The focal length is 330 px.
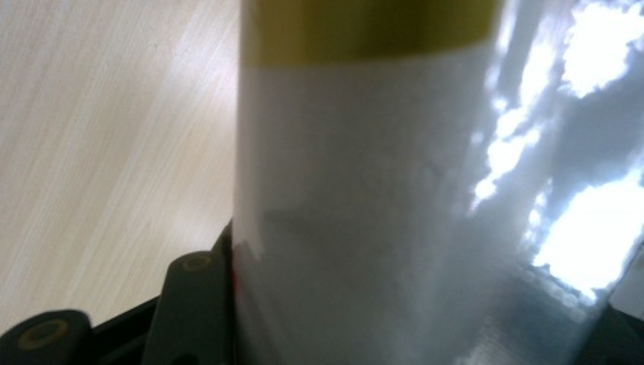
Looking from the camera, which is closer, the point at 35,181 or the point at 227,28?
the point at 35,181

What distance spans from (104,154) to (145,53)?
7.3 cm

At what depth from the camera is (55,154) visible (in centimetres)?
18.8

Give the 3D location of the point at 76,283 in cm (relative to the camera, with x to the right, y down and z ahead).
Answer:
(-19.5, 8.1, 26.1)

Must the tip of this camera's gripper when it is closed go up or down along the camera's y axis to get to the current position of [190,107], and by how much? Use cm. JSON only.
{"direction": "up", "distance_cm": 6.9}

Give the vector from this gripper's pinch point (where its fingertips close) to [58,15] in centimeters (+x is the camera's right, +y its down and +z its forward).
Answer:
(-13.3, -8.5, 4.2)

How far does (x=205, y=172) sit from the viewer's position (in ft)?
0.93

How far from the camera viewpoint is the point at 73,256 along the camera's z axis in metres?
0.24

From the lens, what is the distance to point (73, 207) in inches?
8.66

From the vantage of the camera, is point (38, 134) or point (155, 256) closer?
point (38, 134)

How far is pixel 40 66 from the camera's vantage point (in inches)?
6.19

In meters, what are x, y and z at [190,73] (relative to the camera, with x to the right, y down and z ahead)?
(-0.103, -0.086, 0.260)

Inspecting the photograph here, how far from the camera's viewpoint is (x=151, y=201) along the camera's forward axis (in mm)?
281

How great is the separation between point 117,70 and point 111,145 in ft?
0.18

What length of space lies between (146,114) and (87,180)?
61 mm

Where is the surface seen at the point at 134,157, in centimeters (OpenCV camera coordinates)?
(-14.4, -1.9, 25.3)

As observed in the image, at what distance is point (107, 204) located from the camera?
0.822 feet

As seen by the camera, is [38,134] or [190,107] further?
[190,107]

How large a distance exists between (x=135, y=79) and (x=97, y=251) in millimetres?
144

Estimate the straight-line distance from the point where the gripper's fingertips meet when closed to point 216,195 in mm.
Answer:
206

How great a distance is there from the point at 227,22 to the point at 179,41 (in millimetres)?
46

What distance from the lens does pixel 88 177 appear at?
220mm

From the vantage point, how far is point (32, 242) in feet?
0.67
